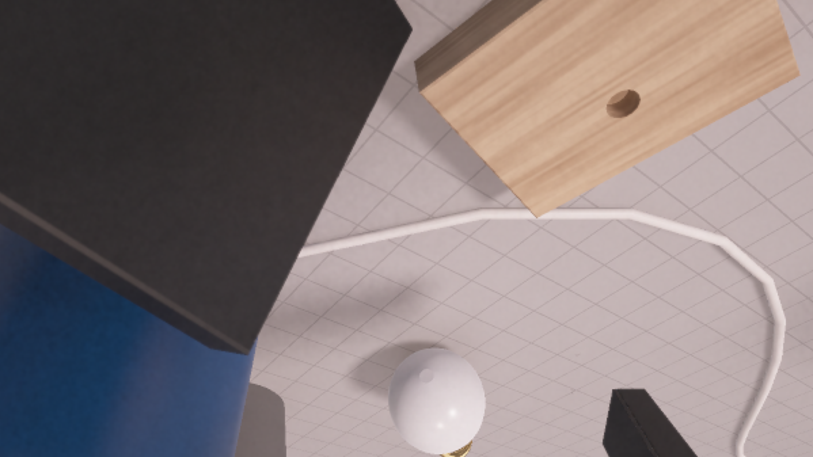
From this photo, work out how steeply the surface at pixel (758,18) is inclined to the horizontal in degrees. 0°.
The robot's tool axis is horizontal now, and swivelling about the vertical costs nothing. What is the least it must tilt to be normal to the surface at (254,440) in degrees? 9°.
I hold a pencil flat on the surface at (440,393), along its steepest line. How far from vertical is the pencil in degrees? 20°.
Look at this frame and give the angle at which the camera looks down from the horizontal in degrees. 44°.
